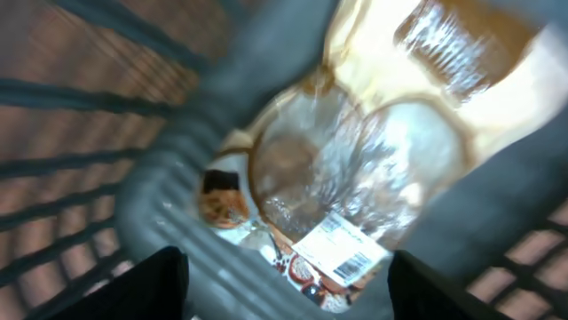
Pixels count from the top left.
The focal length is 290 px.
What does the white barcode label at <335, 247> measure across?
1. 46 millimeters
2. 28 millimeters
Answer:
1
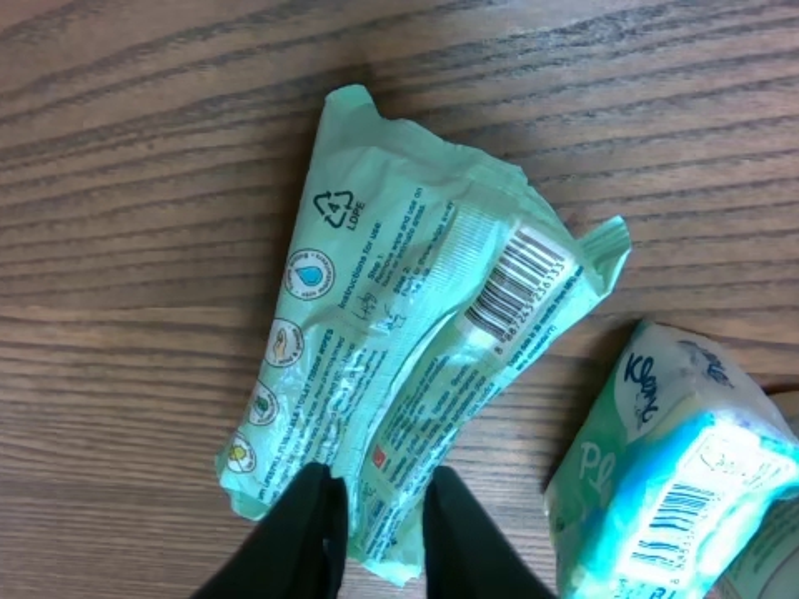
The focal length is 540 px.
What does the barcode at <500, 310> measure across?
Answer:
12 millimeters
